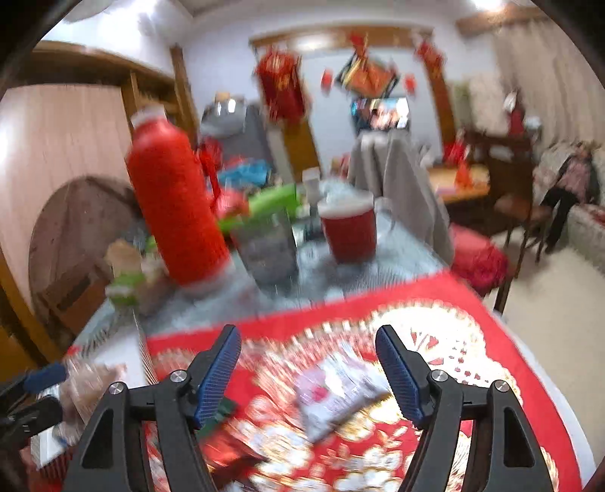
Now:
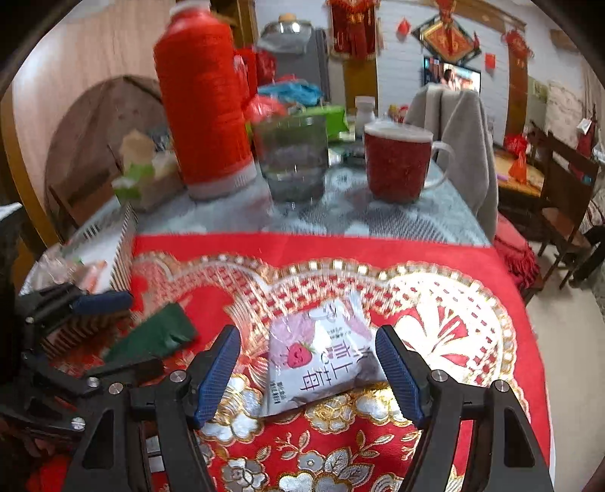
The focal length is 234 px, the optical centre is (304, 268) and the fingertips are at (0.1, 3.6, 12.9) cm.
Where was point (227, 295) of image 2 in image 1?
[249, 370]
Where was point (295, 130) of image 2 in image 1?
[264, 225]
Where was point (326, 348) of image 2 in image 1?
[337, 383]
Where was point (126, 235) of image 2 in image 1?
[142, 339]
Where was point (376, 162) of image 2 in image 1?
[334, 238]
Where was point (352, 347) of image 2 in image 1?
[355, 378]
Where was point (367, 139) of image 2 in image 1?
[323, 221]
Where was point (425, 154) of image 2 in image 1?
[372, 219]
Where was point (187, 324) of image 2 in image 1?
[227, 400]
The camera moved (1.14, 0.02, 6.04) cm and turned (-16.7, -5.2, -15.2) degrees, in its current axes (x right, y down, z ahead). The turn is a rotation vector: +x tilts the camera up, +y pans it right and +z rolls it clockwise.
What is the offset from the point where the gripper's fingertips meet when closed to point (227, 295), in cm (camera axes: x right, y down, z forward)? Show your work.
In image 1: (249, 370)
Lens distortion: too large to triangulate
Depth by eye ≈ 19.0 cm
Right of the camera ≈ -6.5 cm
Down from the camera ≈ 2.2 cm
Offset = (right, down, depth) - fingertips = (-6.5, 2.2, 19.0) - (0.1, 3.6, 12.9) = (-6.6, -1.4, 6.1) cm
Between the fingers? no
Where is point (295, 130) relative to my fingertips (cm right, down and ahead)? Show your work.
In image 1: (264, 225)
Lens distortion: too large to triangulate
Depth by eye ≈ 21.5 cm
Right of the camera ≈ -0.9 cm
Down from the camera ≈ -14.5 cm
Offset = (right, down, depth) - fingertips = (-0.9, -14.5, 21.5) - (0.1, 3.6, 12.9) = (-1.0, -18.1, 8.6) cm
Between the fingers? no
